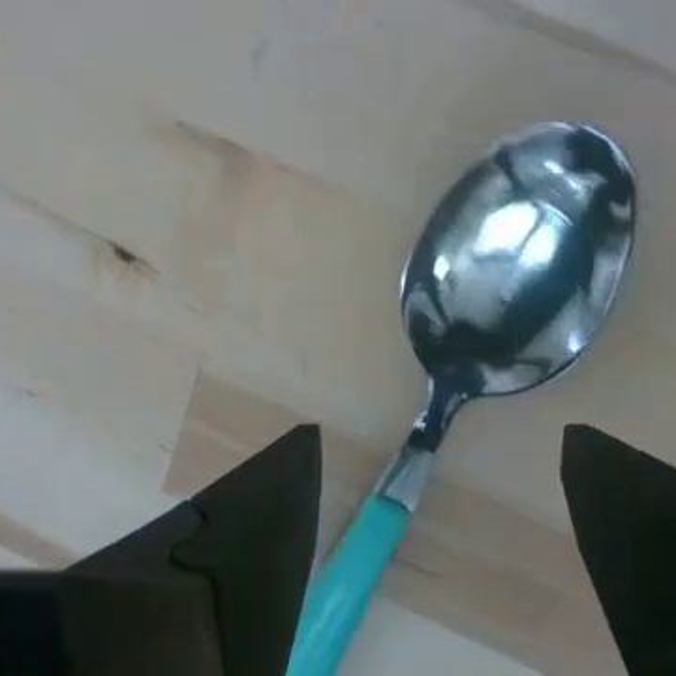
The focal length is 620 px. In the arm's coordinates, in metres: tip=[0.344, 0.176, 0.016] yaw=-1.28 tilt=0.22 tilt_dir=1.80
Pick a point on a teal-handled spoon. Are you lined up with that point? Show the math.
Teal-handled spoon: at (481, 338)
Going straight down, the gripper lands at: (457, 402)
Error right in the picture ≈ 0.005 m
Error up in the picture ≈ 0.015 m
Picture right, in the arm's axes = (cos(yaw), sin(yaw)) = (cos(-1.28), sin(-1.28)) = (0.287, -0.958)
Picture up, in the arm's axes = (-sin(yaw), cos(yaw)) = (0.958, 0.287)
Move = error right * picture right + error up * picture up = 0.005 * (0.287, -0.958) + 0.015 * (0.958, 0.287) = (0.016, 0.000) m
Target = tip + move = (0.344, 0.176) + (0.016, 0.000) = (0.360, 0.176) m
Length of the move = sqrt(0.016^2 + 0.000^2) = 0.016 m
Lined up (within 0.02 m)? 0.016 < 0.02, so yes
